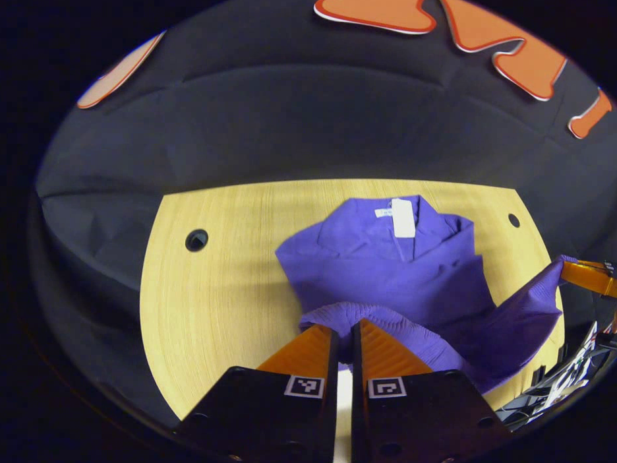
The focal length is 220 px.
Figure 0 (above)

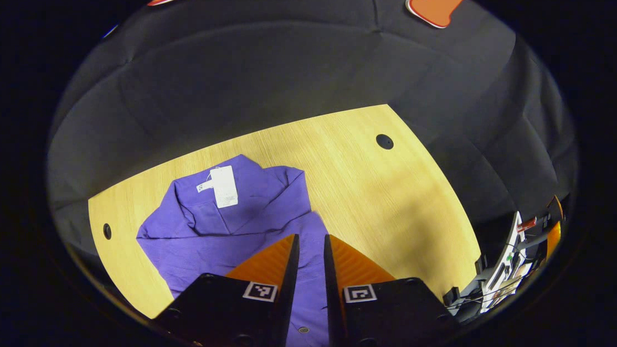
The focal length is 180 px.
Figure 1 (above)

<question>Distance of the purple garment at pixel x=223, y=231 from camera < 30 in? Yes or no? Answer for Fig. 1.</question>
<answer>Yes</answer>
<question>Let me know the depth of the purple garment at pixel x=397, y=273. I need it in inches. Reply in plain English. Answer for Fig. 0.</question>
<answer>The purple garment at pixel x=397, y=273 is at a depth of 14.2 in.</answer>
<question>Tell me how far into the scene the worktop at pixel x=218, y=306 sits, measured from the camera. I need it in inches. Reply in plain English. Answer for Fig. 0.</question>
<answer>Measured from the camera, the worktop at pixel x=218, y=306 is 13.8 in away.</answer>
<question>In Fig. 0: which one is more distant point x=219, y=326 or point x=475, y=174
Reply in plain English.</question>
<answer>Of the pair point x=219, y=326 and point x=475, y=174, the one farther out is point x=475, y=174.</answer>
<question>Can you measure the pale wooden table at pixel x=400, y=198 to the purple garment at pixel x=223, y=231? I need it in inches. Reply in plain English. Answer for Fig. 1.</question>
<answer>distance from the pale wooden table at pixel x=400, y=198 to the purple garment at pixel x=223, y=231 is roughly 16.1 in</answer>
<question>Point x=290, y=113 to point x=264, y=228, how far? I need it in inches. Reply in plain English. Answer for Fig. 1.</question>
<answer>The straight-line distance between point x=290, y=113 and point x=264, y=228 is 11.9 in.</answer>
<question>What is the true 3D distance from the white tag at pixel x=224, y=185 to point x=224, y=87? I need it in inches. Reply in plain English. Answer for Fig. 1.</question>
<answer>The segment joining the white tag at pixel x=224, y=185 and point x=224, y=87 has a length of 8.9 in.</answer>
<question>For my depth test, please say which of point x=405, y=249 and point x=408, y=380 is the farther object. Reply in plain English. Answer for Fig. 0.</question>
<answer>Of the two, point x=405, y=249 and point x=408, y=380, the farther is point x=405, y=249.</answer>
